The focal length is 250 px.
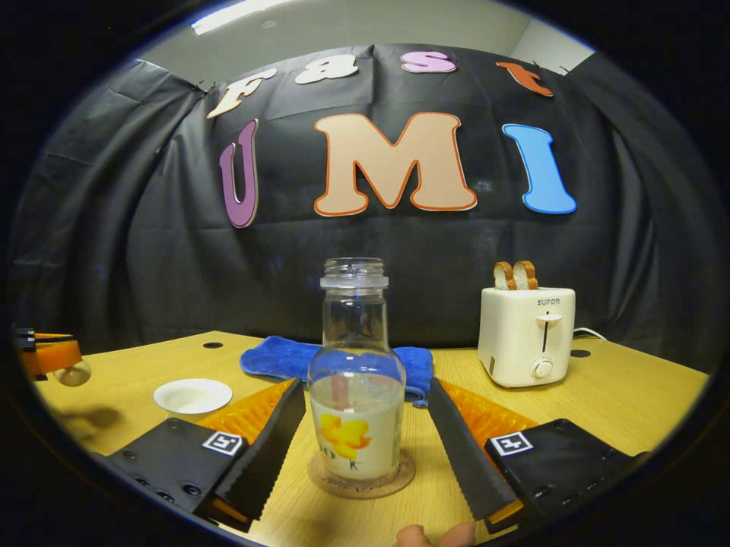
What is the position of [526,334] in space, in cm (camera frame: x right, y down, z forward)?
(21.9, 9.3, 26.6)

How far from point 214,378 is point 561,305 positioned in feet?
1.86

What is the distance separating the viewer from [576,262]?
1.350 feet

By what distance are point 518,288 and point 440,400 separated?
1.126 feet

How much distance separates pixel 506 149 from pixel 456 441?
64.1 centimetres

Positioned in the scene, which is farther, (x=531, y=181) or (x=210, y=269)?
(x=210, y=269)

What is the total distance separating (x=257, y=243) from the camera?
596 mm

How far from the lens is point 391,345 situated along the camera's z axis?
1.757 ft

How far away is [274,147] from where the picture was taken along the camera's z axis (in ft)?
1.87

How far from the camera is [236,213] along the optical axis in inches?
23.26

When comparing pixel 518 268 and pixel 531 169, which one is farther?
pixel 531 169

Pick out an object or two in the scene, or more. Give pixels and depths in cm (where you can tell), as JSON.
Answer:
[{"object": "toaster", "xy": [528, 333], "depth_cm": 26.5}, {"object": "water bottle", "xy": [356, 394]}]

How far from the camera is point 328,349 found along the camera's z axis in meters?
0.14

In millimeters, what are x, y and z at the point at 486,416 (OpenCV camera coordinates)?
(58, 79, 87)

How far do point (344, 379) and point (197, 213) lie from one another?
0.78m

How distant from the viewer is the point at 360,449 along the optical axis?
0.11 meters

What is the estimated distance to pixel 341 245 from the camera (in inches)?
21.13

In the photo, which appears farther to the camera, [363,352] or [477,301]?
[477,301]
